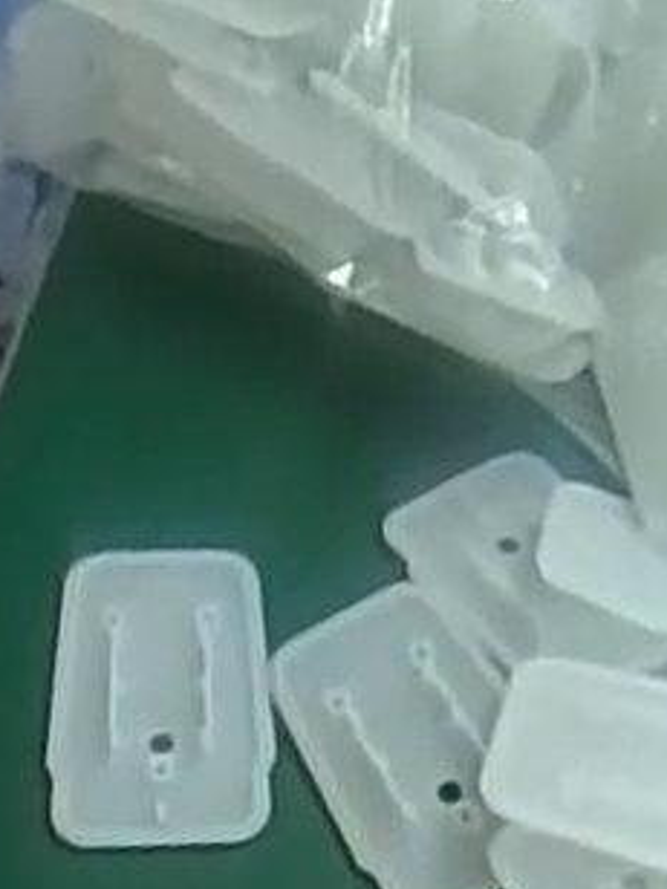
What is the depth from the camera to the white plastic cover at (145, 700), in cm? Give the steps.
Opposite edges: (158, 551), (158, 849)
Actual size across the view ≈ 6.3 cm
Size in pixels = 849 - 551 = 298 px
Focal length ≈ 1940 px
Depth = focal length · actual size / size in pixels = 1940 · 6.3 / 298 = 41.0 cm
